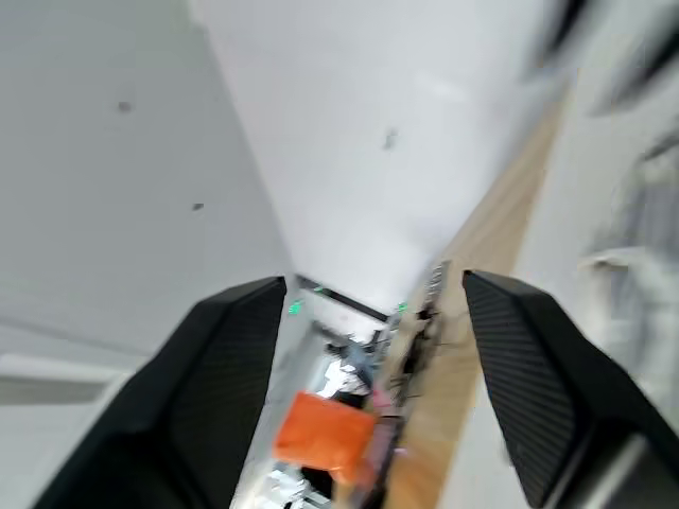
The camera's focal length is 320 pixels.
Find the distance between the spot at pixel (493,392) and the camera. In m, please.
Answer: It's about 0.083 m away.
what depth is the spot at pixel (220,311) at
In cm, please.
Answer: About 6.9 cm.
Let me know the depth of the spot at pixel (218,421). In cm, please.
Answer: About 6.3 cm from the camera.
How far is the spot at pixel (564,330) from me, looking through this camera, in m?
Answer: Estimated at 0.064 m.
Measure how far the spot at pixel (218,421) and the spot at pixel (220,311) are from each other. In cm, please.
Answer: About 2.2 cm.
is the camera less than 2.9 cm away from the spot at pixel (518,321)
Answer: No.
